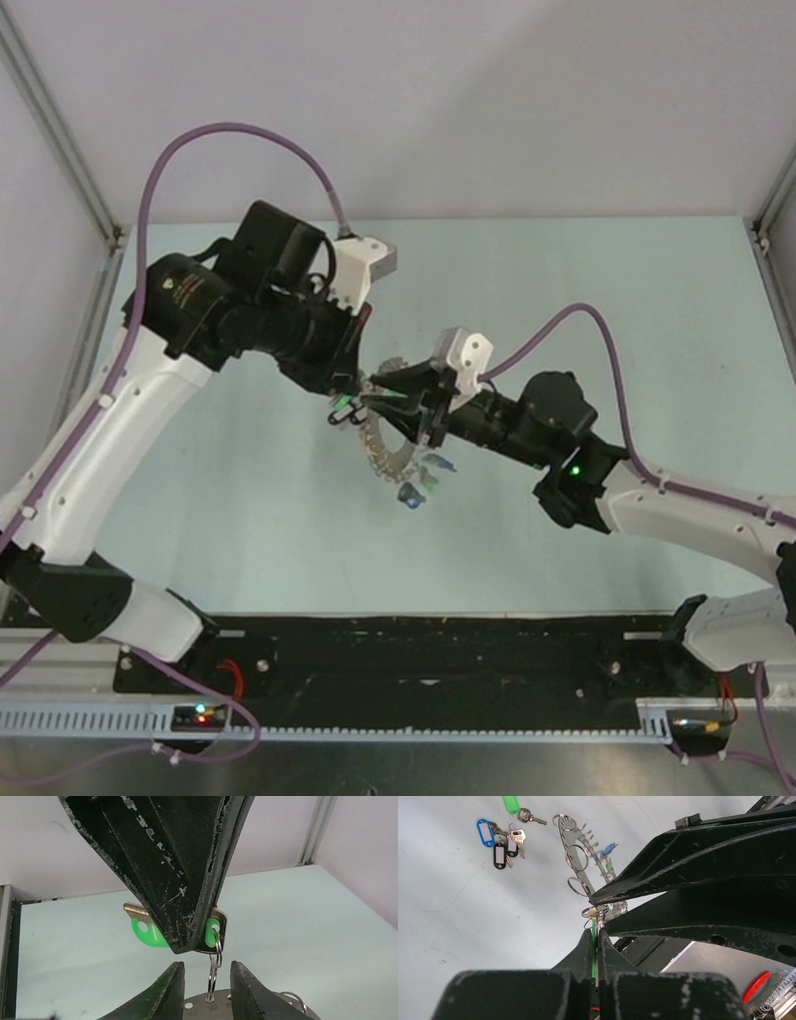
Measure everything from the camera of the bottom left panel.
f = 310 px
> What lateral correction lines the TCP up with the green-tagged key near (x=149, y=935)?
left 0.028 meters
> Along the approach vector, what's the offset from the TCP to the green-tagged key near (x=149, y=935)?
0.014 meters
